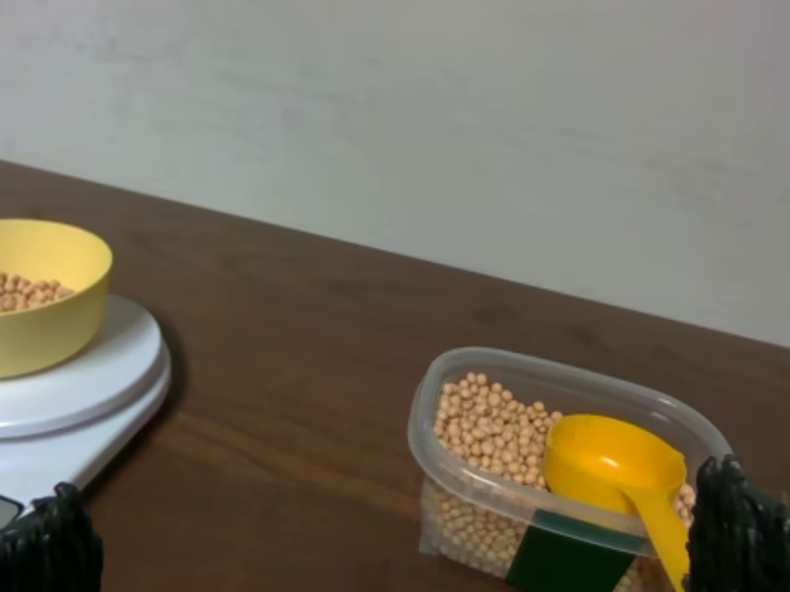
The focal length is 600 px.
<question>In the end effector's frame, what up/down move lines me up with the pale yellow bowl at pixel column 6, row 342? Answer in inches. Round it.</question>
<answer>2 inches down.</answer>
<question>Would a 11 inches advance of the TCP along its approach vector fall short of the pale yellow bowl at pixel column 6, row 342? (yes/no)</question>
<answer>No.</answer>
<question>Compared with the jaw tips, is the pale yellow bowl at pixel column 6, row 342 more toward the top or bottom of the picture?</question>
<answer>Top.</answer>
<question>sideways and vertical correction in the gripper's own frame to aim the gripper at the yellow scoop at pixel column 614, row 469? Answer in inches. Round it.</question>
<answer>4 inches right; 4 inches down.</answer>
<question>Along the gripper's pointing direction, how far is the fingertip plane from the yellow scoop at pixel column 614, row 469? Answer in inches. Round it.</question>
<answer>6 inches.</answer>
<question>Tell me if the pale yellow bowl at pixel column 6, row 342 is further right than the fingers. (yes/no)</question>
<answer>No.</answer>
